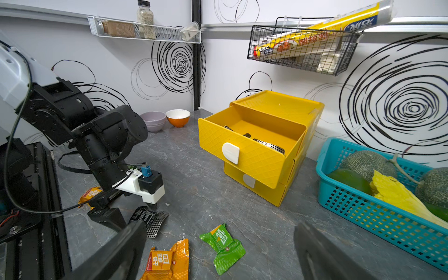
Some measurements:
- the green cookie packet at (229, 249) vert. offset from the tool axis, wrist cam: Down: 23.5 cm.
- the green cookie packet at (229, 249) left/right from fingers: Right: 1.8 cm.
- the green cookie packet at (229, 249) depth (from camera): 31.2 cm.
